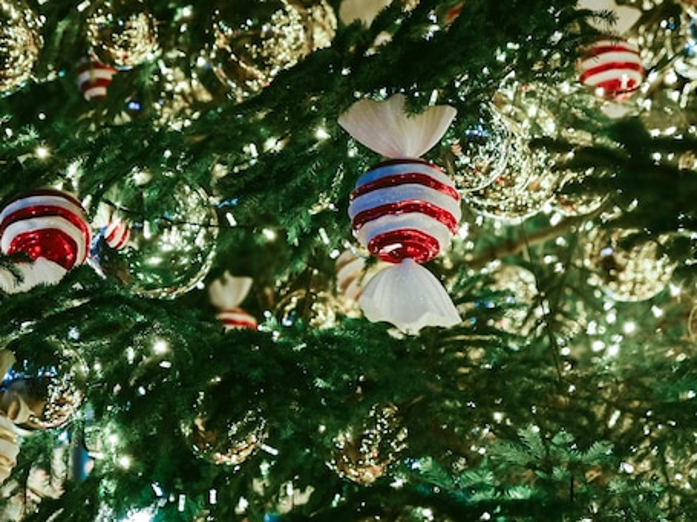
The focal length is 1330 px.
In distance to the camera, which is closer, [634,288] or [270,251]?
[634,288]

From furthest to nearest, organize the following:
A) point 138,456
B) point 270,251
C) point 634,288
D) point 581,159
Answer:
point 270,251, point 634,288, point 138,456, point 581,159

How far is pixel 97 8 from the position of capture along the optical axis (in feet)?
12.0

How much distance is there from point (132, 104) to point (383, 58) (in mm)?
1953

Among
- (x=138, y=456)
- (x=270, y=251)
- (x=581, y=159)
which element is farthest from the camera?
(x=270, y=251)

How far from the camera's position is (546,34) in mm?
2749

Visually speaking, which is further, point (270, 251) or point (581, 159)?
point (270, 251)

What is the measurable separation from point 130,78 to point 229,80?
1.43m

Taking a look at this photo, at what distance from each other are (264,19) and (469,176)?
0.61 metres

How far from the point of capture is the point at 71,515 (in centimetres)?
334

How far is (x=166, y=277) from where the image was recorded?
272cm

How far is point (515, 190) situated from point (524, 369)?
68 centimetres

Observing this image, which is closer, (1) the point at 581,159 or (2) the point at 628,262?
(1) the point at 581,159

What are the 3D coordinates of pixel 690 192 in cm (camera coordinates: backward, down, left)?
(-221, -11, -57)

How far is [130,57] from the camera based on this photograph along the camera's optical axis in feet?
12.0

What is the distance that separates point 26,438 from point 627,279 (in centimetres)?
179

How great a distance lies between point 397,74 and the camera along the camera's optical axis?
8.81 ft

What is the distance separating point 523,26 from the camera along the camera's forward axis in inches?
107

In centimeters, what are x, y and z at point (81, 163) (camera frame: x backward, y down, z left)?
(-298, -22, 60)

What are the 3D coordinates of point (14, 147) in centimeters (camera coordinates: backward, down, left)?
(-297, -25, 75)

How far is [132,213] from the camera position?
9.07 feet

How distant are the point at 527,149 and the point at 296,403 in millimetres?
798

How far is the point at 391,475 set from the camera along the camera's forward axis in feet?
11.0
